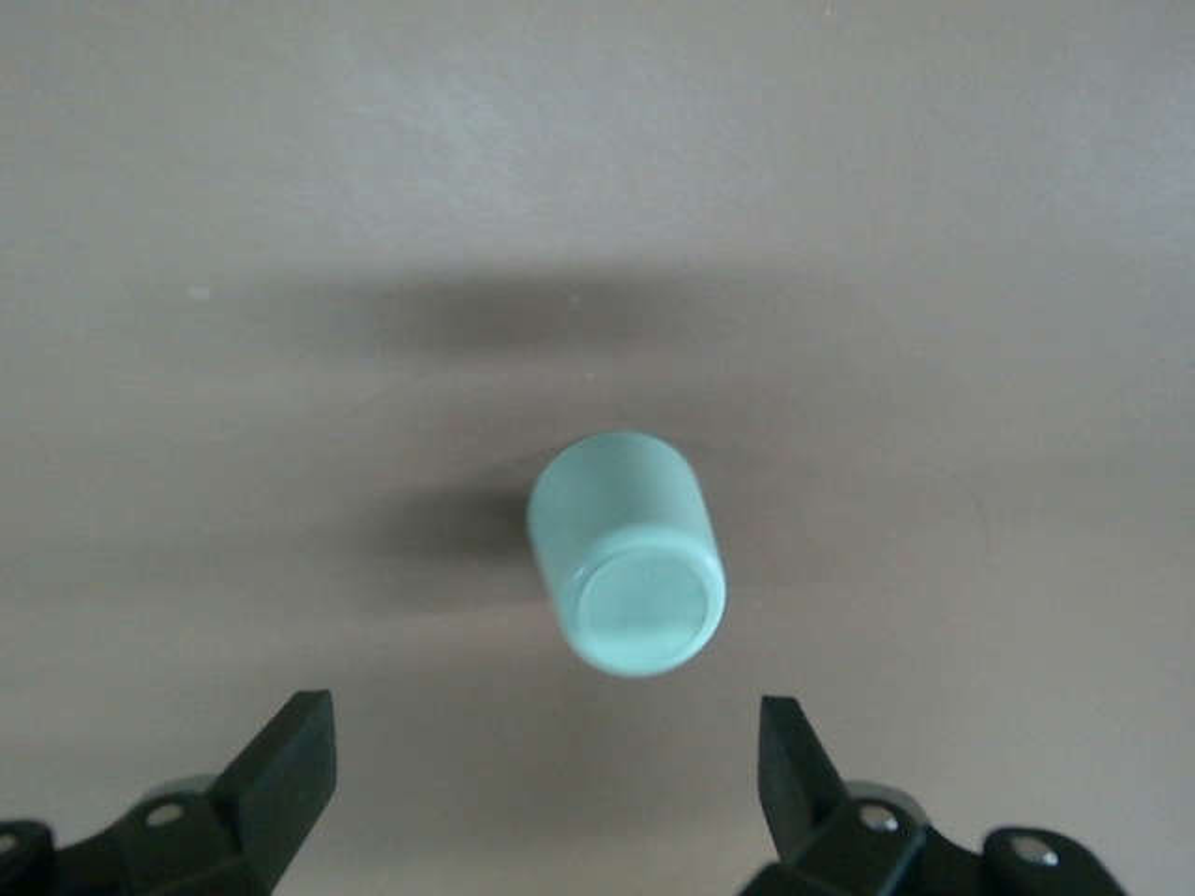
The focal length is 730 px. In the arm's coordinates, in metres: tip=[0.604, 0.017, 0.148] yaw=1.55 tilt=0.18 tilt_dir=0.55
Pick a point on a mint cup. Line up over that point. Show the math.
Mint cup: at (624, 553)
Spot straight below the gripper: (540, 531)
Offset right in the image ≈ 0.026 m
Offset up in the image ≈ 0.008 m, after correcting for the viewing angle (in raw pixels, the point is below the landing spot)
Image right, in the arm's axes = (cos(yaw), sin(yaw)) = (cos(1.55), sin(1.55)) = (0.021, 1.000)
Image up, in the arm's axes = (-sin(yaw), cos(yaw)) = (-1.000, 0.021)
Move = offset right * image right + offset up * image up = 0.026 * (0.021, 1.000) + 0.008 * (-1.000, 0.021) = (-0.007, 0.026) m
Goal = tip + move = (0.604, 0.017) + (-0.007, 0.026) = (0.597, 0.043) m
Length of the move = sqrt((-0.007)^2 + 0.026^2) = 0.027 m
Lined up already (within 0.02 m)? 0.027 >= 0.02, so no
